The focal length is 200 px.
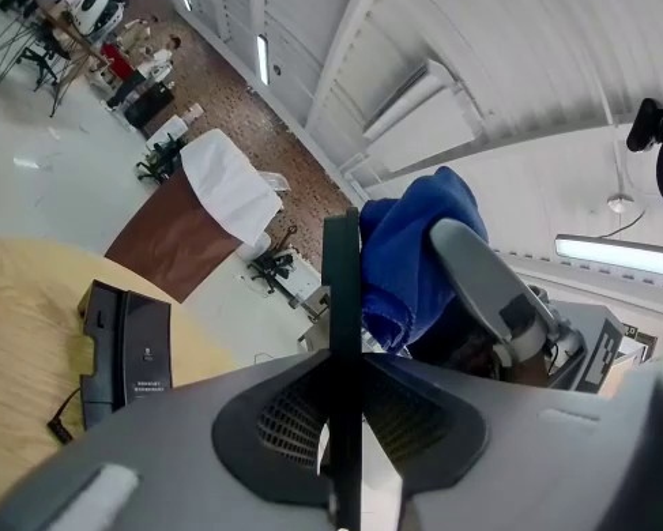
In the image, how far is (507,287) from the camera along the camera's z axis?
90 millimetres

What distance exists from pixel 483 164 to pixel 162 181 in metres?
4.138

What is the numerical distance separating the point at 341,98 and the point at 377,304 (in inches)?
140.73

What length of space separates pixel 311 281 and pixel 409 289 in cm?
412.0

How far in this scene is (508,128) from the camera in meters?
1.189

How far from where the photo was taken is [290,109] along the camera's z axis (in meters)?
3.796

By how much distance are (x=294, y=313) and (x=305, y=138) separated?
3642mm

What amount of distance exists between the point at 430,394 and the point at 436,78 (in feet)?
6.518

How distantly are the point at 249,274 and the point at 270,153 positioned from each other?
251.0 centimetres

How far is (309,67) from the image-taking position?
234.5cm

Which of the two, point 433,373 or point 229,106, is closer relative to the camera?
point 433,373

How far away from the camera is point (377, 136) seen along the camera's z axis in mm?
2326

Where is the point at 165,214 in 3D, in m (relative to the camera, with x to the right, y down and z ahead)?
(-0.630, -0.184, 0.649)

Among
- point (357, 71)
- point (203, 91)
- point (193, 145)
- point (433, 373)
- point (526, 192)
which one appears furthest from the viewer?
point (203, 91)

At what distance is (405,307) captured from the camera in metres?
0.104

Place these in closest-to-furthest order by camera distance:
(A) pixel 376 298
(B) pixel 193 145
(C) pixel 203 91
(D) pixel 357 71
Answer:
(A) pixel 376 298 → (B) pixel 193 145 → (D) pixel 357 71 → (C) pixel 203 91

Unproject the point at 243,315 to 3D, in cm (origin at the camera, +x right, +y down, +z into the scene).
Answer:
(-99.6, 56.4, 220.6)

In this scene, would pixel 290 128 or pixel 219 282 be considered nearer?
pixel 219 282

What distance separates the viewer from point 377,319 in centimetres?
11.0

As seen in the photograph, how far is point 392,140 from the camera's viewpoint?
2.113 m

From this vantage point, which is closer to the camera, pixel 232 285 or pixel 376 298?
pixel 376 298

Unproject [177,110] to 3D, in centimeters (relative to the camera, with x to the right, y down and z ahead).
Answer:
(-326.7, -315.1, 306.7)

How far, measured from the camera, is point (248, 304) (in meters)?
2.523
